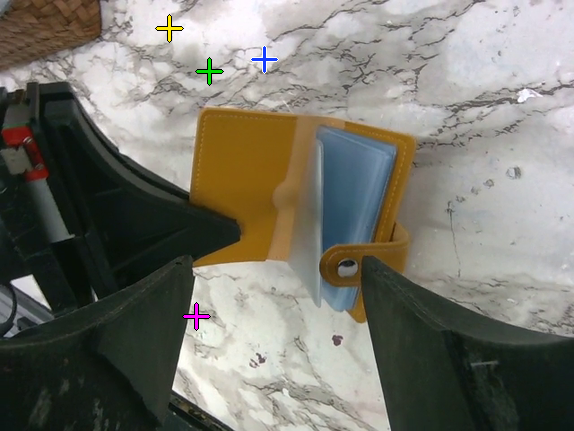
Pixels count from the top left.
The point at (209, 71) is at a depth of 266 millimeters.
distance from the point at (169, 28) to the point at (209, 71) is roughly 55 millimeters
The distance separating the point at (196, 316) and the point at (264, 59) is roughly 230 millimeters.
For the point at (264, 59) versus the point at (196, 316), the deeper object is the point at (196, 316).
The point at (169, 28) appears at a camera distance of 278 millimeters.
